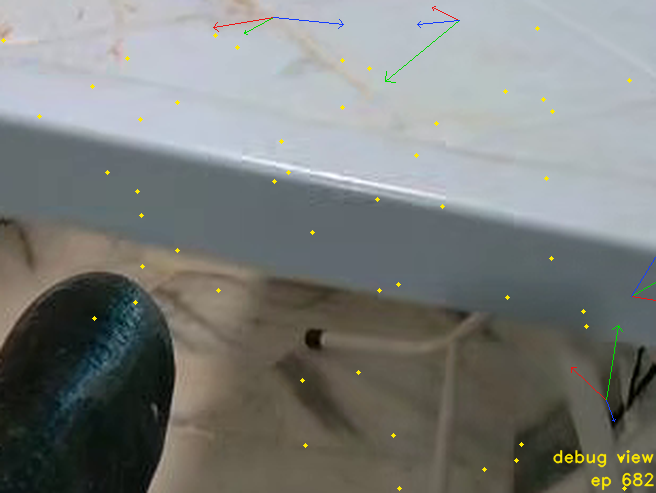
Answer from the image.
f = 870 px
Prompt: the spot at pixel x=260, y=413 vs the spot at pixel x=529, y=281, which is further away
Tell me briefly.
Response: My answer is the spot at pixel x=260, y=413.

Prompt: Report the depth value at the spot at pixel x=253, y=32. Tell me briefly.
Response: About 32.0 centimeters from the camera.

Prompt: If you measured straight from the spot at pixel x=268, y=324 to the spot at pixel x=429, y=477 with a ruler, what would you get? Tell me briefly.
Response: I get 31.0 centimeters.

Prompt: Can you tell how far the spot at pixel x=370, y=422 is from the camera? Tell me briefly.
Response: The camera is 105.3 centimeters from the spot at pixel x=370, y=422.

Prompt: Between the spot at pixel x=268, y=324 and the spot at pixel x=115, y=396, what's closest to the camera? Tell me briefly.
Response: Should be the spot at pixel x=115, y=396.

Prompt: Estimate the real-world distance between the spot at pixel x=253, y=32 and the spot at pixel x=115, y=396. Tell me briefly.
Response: About 25.4 centimeters.

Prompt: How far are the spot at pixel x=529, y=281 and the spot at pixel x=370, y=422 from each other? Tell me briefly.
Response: I'd say 82.0 centimeters.

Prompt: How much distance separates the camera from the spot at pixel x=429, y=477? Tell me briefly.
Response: Depth: 99.9 centimeters.

